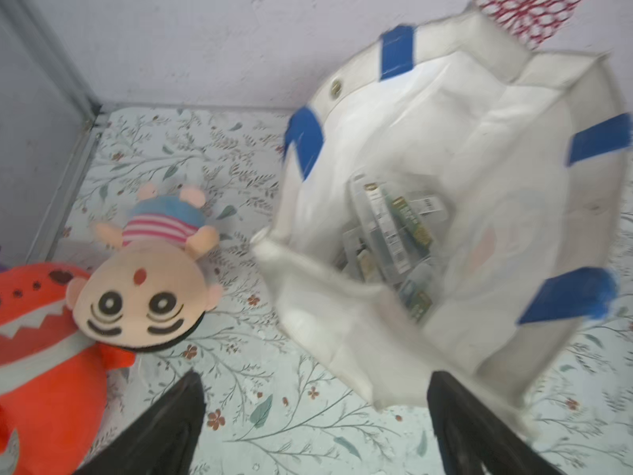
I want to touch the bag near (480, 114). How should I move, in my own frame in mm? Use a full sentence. The move that takes the tool tip to the bag, in its own frame, is 170 millimeters to the right, 68 millimeters up and 248 millimeters forward.
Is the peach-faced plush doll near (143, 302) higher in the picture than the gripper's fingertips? Yes.
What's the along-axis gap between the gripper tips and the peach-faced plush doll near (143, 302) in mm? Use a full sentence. The approach-axis offset between the TCP and the peach-faced plush doll near (143, 302) is 126 millimeters.
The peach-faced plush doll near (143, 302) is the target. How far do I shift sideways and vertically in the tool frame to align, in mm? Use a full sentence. In gripper coordinates, pointing the fingers straight at the peach-faced plush doll near (143, 302) calls for a shift of 163 millimeters to the left and 71 millimeters down.
